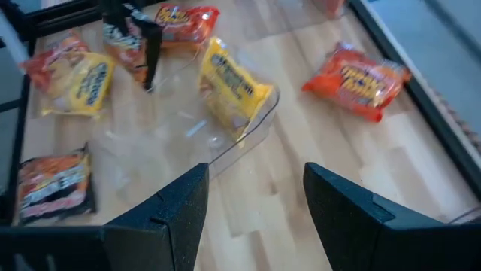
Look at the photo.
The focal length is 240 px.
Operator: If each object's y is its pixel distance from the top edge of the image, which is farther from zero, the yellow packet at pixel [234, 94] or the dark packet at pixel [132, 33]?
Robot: the yellow packet
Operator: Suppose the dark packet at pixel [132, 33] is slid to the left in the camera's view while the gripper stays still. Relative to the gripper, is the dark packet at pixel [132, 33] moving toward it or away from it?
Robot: away from it
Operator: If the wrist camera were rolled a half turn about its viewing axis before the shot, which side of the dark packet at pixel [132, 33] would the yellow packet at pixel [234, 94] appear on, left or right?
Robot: left
